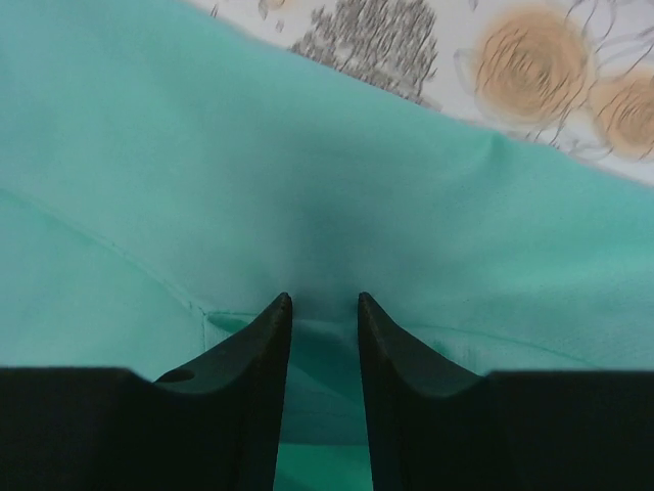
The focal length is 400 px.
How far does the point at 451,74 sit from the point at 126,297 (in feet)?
0.50

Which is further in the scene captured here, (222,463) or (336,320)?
(336,320)

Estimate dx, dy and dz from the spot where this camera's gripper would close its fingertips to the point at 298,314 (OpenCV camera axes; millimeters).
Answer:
(-10, 6, 10)

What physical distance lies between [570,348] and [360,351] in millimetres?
78

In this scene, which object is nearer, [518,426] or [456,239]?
[518,426]

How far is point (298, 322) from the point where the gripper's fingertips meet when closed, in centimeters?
1.7

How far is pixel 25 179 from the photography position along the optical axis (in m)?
0.16

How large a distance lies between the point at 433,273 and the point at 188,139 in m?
0.11

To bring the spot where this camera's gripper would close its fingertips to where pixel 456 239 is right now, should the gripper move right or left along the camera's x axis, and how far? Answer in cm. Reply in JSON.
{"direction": "right", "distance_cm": 4.9}

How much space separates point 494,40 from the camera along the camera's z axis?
0.466 ft

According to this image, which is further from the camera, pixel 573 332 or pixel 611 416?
pixel 573 332

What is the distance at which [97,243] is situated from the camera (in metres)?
0.16

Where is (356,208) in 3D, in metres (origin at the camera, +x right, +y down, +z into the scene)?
(0.011, -0.016, 0.152)

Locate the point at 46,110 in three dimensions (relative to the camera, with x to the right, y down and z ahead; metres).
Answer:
(-0.112, -0.055, 0.158)

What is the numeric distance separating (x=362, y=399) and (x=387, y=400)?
0.10 m

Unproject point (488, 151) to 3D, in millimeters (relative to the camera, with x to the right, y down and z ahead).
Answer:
(58, -35, 143)

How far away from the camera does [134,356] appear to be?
0.540ft

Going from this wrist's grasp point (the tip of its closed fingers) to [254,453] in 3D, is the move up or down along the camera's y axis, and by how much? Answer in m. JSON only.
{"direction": "down", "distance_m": 0.019}

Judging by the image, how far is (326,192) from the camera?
0.501 feet

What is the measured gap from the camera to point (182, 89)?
154mm

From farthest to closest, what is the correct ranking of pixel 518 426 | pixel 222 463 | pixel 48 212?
pixel 48 212 > pixel 222 463 > pixel 518 426

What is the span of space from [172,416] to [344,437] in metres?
0.13

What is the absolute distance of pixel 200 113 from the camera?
0.15m

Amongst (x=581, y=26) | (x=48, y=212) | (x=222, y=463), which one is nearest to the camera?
(x=222, y=463)

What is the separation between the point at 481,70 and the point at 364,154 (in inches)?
2.03

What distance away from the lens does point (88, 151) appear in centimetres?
15.9

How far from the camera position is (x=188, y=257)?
6.33 inches
